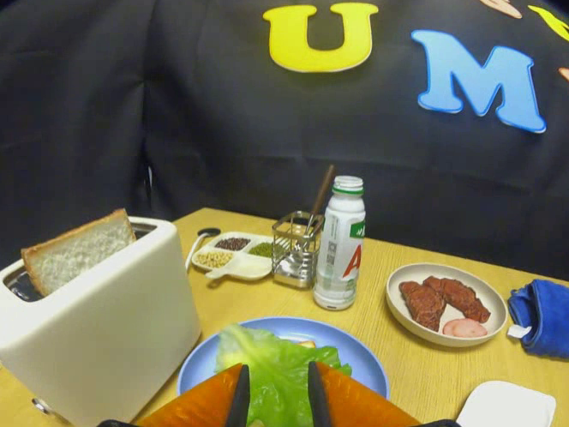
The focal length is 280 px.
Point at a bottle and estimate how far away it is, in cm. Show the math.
Pixel: (339, 245)
Edges: (320, 240), (362, 245)
Span in pixels = sqrt((362 - 320)^2 + (245 - 240)^2) = 42 px
True span: about 5.8 cm
Distance = focal length * true span / span in pixels = 280 * 5.8 / 42 = 38.7 cm
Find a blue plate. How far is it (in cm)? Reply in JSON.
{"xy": [364, 364], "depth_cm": 27.0}
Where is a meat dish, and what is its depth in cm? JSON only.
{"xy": [446, 303], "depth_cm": 38.5}
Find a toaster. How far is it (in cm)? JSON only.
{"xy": [86, 330], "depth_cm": 15.5}
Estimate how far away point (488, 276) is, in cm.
49.8
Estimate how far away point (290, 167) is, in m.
0.709
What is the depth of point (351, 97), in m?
0.570
